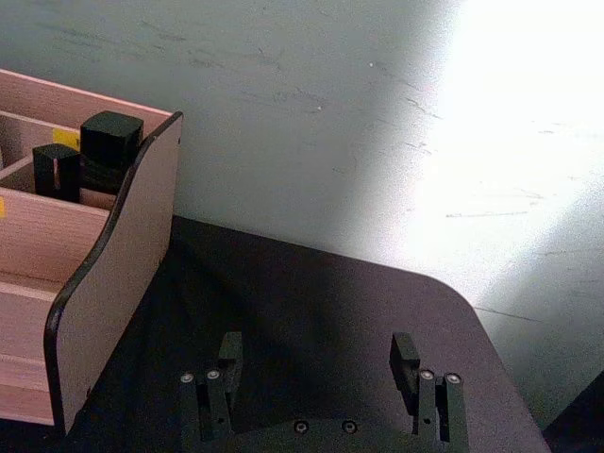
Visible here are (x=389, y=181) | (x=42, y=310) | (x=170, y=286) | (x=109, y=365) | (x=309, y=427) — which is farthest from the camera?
(x=389, y=181)

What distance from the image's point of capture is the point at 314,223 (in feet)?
1.440

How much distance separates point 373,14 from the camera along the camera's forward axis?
12.98 inches

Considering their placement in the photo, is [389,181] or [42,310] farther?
[389,181]

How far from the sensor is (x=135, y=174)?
0.728 ft

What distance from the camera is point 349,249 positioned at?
455 millimetres

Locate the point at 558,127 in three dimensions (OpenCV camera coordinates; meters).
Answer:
(0.265, -0.101, 0.376)

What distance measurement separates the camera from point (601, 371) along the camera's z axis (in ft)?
1.852

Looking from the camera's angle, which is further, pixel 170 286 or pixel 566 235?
pixel 566 235

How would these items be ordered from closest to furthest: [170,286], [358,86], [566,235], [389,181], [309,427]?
[309,427] < [170,286] < [358,86] < [389,181] < [566,235]

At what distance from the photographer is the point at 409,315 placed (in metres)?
0.379

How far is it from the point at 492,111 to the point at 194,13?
300 mm

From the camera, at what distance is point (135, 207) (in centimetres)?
23.6

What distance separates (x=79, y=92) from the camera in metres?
0.287

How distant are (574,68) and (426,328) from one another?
0.934 ft

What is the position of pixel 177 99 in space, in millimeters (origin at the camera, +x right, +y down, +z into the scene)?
(-122, -128, 371)

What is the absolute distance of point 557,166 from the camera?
39.8cm

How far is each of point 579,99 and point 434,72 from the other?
0.487 feet

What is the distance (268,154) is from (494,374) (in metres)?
0.307

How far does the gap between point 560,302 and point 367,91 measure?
39.2cm

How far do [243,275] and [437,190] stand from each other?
23.3 cm

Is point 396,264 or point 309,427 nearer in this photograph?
point 309,427

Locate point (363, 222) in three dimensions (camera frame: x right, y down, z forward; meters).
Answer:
(0.075, -0.005, 0.437)
